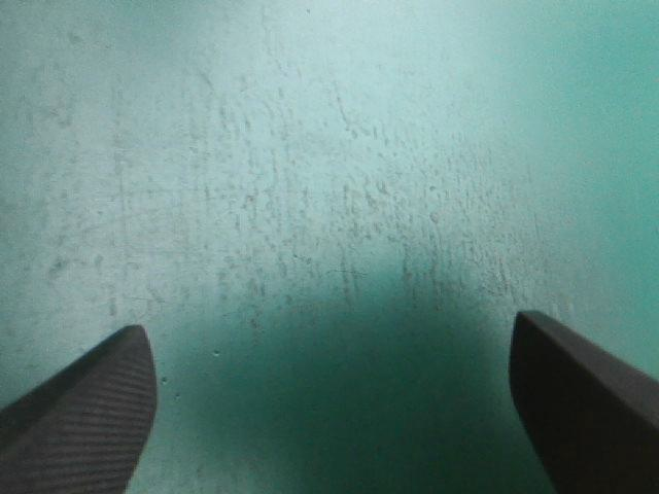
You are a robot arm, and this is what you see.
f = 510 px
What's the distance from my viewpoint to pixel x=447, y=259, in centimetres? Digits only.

37.9

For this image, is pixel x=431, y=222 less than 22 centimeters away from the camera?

No.

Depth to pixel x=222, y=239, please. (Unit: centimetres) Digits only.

29.6

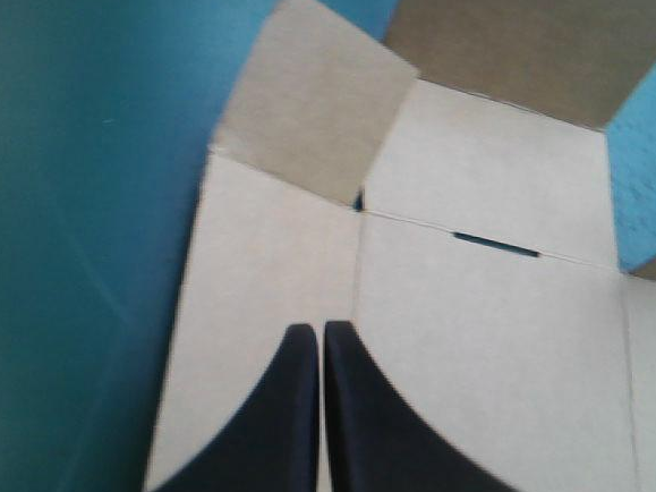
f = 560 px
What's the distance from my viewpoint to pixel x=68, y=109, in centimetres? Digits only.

28.7

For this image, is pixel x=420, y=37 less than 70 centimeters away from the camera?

Yes.

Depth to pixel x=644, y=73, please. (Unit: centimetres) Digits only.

35.9

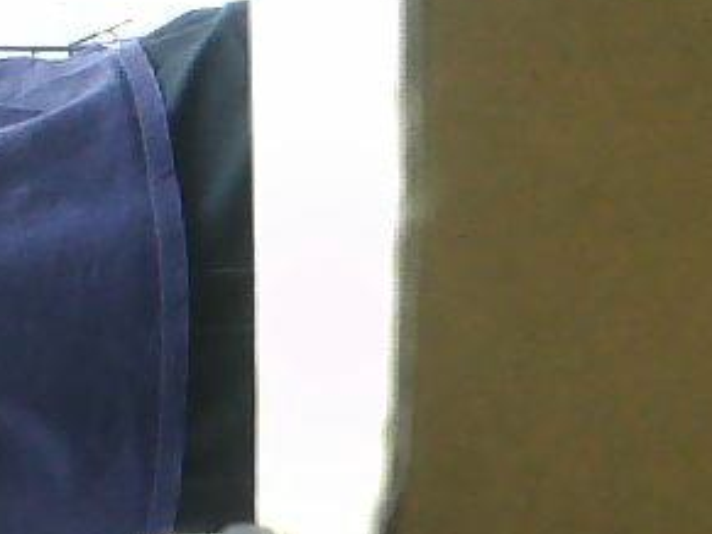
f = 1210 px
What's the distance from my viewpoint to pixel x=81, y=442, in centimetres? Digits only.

80.5

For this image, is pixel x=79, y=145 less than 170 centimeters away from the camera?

Yes.

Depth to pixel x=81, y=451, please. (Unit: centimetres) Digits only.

80.7

